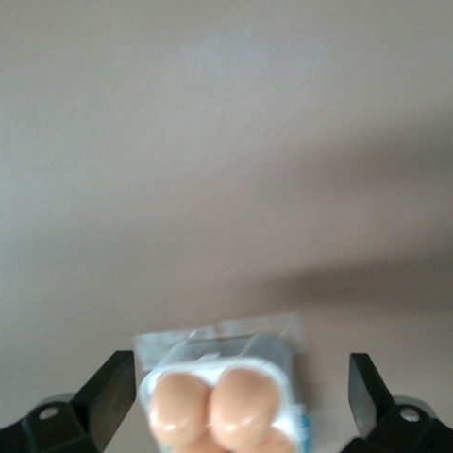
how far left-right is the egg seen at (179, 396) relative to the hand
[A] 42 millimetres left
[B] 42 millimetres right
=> A
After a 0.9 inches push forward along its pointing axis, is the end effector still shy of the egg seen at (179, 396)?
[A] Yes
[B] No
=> A
